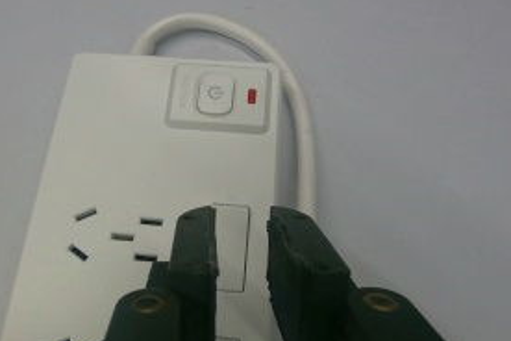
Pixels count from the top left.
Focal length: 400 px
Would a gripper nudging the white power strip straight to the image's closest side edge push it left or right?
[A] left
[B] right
A
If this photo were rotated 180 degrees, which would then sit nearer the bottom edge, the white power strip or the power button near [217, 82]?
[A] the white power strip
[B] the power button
B
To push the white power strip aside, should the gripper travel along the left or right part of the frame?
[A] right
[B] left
B
